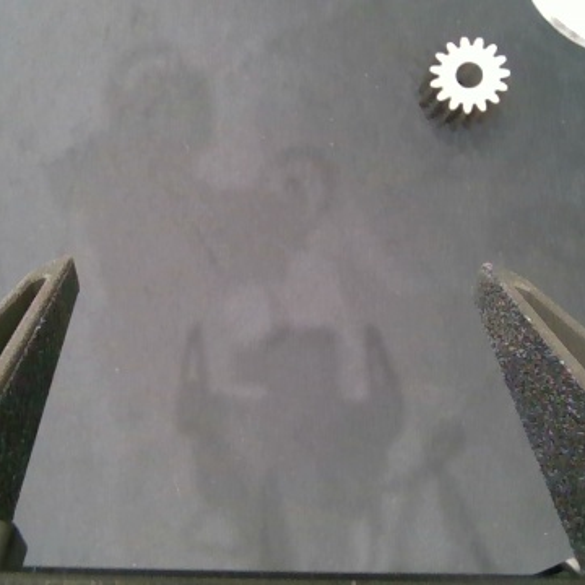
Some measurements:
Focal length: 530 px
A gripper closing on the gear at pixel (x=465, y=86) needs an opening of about 3.9 cm.
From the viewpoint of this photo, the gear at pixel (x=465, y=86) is 30.3 cm away.
